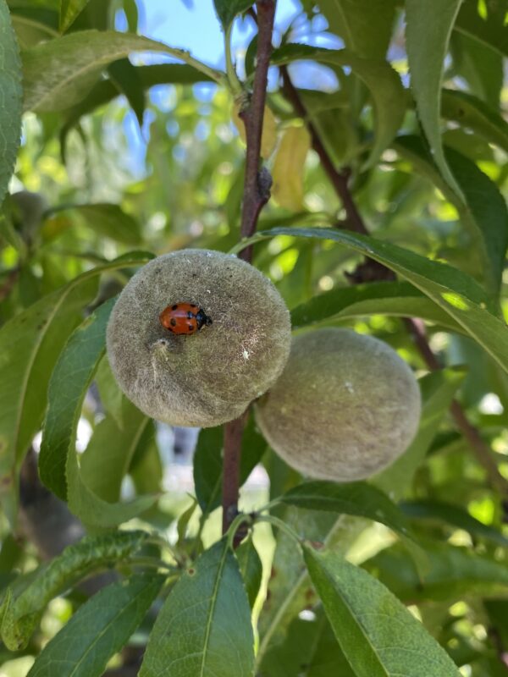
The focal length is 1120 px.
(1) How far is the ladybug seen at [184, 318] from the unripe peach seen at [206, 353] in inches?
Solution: 0.3 in
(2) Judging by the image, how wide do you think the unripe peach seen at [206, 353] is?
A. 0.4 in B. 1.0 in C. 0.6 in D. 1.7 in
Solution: B. 1.0 in
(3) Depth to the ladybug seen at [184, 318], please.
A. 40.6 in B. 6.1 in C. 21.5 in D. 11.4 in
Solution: B. 6.1 in
